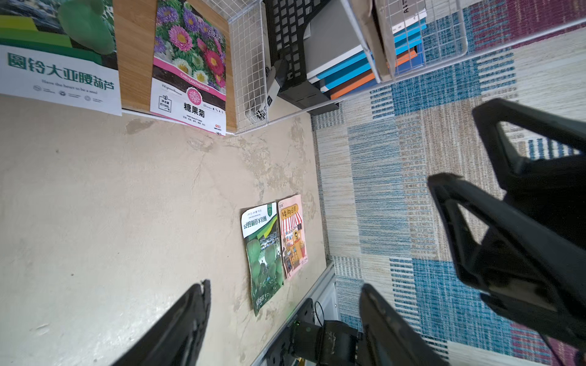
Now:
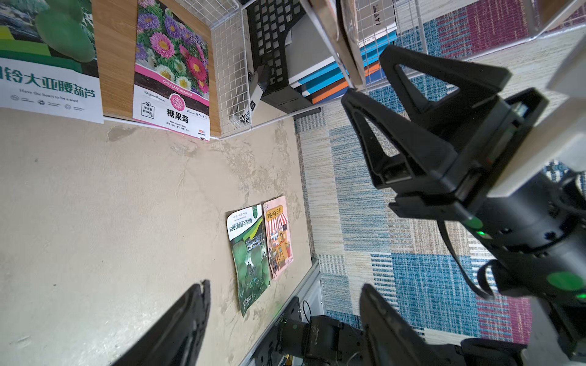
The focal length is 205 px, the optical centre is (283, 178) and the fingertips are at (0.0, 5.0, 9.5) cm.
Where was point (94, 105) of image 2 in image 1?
[113, 97]
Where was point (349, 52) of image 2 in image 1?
[378, 35]
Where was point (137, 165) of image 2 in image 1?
[154, 159]
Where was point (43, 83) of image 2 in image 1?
[64, 74]
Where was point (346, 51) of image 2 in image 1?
[375, 34]
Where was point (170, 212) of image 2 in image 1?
[185, 207]
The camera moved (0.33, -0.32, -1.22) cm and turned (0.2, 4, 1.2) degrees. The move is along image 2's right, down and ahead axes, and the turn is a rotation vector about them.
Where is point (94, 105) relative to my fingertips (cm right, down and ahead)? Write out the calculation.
In image 1: (113, 97)
Lens distortion: small
With the camera's turn undone = (113, 97) rotated by (-0.2, -4, -1.2) degrees = (86, 97)
Disparity in x = 86 - 94 = -8 px, too small to triangulate
Depth by eye ≈ 21.2 cm
Right of the camera ≈ -19.6 cm
Down from the camera ≈ -7.1 cm
From the fingertips = (right, down, depth) - fingertips = (-19.6, -7.1, 21.2) - (0.0, 5.0, 9.5) = (-19.6, -12.1, 11.7) cm
Between the fingers? no
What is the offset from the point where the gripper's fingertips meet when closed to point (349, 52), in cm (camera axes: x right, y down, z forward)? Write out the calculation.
In image 1: (378, 35)
Lens distortion: small
With the camera's turn undone = (378, 35) rotated by (-0.2, -4, -1.2) degrees = (358, 38)
Disparity in y = 38 - 52 = -14 px
Pixels from centre = 38 - 178 = -140 px
Depth = (focal length * move down - pixels from centre * move ahead) / disparity = (205 * (-0.32) - (-140) * (-1.22)) / (-14) = (-65.6 - 170.8) / (-14) = -236.4 / (-14) = 16.9 cm
Right of the camera ≈ 5.5 cm
Down from the camera ≈ -9.7 cm
From the fingertips = (right, down, depth) - fingertips = (5.5, -9.7, 16.9) - (0.0, 5.0, 9.5) = (5.5, -14.7, 7.4) cm
Between the fingers? no
